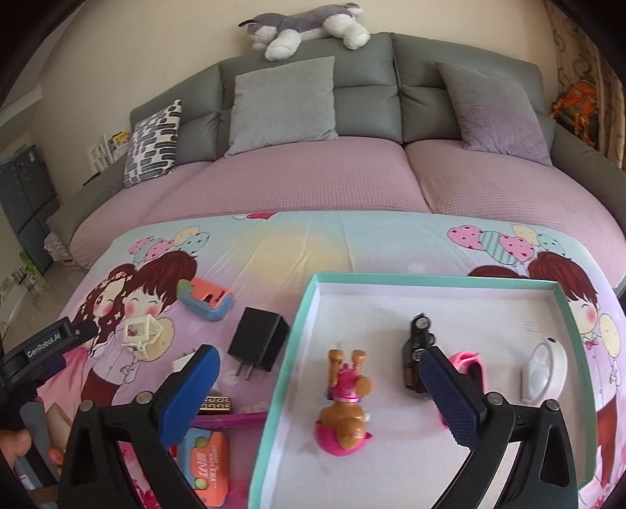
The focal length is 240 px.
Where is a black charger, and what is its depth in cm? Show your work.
Pixel: (259, 339)
Opposite edges: (234, 334), (279, 352)
Size in the image = √((279 - 234)² + (352 - 334)²) = 48 px
Real size ≈ 4.5 cm
Depth = focal length × real size / size in the image = 240 × 4.5 / 48 = 22.5 cm
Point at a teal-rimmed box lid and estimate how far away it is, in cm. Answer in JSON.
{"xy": [309, 297], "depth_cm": 23.0}
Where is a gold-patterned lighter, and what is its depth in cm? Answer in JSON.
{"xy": [215, 405], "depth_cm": 16.9}
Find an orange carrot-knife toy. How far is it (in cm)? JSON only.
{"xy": [205, 466], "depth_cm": 12.8}
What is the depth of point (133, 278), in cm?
32.7
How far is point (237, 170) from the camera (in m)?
0.62
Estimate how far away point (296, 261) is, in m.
0.30
